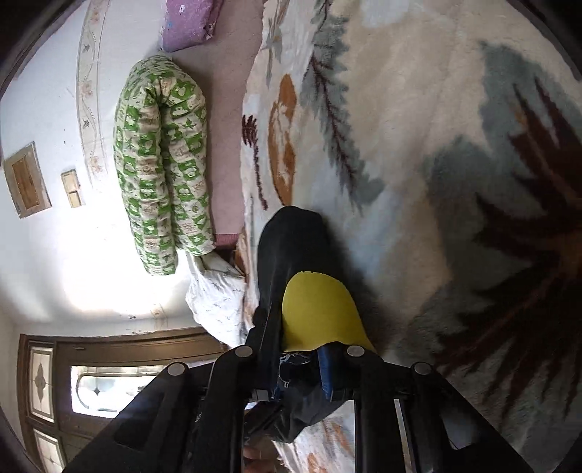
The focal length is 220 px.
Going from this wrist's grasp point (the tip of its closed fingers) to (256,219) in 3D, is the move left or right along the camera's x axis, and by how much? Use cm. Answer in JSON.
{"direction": "left", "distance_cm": 7.5}

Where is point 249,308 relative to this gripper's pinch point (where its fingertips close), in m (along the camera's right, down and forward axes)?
(-0.135, 0.127, 0.476)

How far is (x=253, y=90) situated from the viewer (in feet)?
1.04

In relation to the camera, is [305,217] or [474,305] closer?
[474,305]

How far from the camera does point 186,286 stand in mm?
1140

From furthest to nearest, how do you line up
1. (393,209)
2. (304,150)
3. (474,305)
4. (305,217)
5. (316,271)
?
1. (304,150)
2. (305,217)
3. (316,271)
4. (393,209)
5. (474,305)

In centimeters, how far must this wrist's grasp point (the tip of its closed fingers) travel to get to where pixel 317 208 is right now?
8.6

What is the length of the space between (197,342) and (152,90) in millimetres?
1355

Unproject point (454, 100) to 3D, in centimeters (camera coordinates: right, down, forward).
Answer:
(5.8, -5.6, 5.3)

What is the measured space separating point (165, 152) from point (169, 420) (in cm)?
44.4

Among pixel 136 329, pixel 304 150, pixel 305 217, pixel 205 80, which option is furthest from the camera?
pixel 136 329

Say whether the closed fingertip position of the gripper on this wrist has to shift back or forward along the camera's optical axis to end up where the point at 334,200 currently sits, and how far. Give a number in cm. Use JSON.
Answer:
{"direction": "forward", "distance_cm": 2.3}

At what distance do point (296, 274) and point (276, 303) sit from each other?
0.02m

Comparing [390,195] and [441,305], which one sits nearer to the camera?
[441,305]

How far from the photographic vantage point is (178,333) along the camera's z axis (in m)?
1.22

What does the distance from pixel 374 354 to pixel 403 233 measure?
5.6cm

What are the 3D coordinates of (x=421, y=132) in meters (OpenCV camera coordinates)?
(0.052, -0.049, 0.074)

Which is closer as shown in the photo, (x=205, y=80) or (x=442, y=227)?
(x=442, y=227)

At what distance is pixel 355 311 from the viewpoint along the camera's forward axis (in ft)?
0.36

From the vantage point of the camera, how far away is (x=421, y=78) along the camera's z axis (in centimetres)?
6.2

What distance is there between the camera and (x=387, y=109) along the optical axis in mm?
88

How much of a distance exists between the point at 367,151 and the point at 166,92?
0.35m

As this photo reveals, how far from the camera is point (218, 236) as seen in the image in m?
0.59

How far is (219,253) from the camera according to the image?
64.1 centimetres

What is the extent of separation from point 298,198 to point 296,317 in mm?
133

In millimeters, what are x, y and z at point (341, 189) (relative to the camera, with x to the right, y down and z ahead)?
(29, -40, 141)

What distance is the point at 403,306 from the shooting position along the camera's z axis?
0.10 meters
